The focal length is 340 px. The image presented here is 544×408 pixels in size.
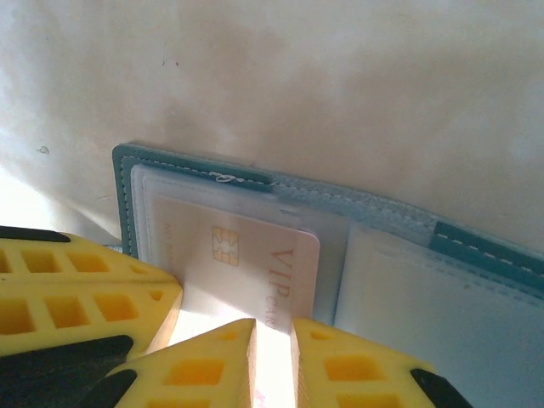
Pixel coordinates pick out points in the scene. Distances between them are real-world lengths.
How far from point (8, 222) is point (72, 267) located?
0.109 metres

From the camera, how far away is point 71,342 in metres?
0.066

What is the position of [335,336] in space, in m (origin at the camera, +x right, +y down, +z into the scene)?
(0.015, 0.030, 0.077)

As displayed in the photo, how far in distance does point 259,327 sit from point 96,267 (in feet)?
0.171

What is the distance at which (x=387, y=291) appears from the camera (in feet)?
0.272

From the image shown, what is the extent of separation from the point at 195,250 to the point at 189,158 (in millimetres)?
28

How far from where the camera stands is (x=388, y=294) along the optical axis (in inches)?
3.27

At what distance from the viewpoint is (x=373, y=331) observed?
3.44 inches

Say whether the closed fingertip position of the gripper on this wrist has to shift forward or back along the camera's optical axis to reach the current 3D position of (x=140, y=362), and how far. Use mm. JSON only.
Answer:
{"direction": "back", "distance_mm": 27}

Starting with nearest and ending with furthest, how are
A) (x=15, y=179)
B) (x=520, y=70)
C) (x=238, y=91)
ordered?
(x=520, y=70)
(x=238, y=91)
(x=15, y=179)

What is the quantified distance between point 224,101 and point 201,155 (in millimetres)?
19

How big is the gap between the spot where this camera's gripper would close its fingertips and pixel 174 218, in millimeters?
46

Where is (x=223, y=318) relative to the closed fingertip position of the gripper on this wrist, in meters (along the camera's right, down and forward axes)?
(-0.016, 0.000, 0.013)

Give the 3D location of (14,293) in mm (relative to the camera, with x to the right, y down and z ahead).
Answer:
(-54, 18, 70)

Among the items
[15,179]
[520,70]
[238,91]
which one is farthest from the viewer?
[15,179]

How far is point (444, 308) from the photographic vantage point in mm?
79

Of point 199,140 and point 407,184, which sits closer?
point 407,184

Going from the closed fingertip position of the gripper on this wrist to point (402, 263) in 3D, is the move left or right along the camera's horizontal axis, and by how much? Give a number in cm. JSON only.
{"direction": "right", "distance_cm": 3.1}

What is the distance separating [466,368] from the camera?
0.269 ft

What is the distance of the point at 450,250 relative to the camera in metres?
0.075

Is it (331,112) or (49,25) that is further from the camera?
(49,25)

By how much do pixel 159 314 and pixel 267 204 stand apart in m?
0.041

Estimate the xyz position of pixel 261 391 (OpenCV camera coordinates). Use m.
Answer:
(-0.004, 0.062, 0.112)

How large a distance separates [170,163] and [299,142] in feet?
0.137

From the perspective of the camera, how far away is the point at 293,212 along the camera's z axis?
0.086 metres

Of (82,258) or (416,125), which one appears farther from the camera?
(82,258)

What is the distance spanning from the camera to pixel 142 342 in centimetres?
7.7
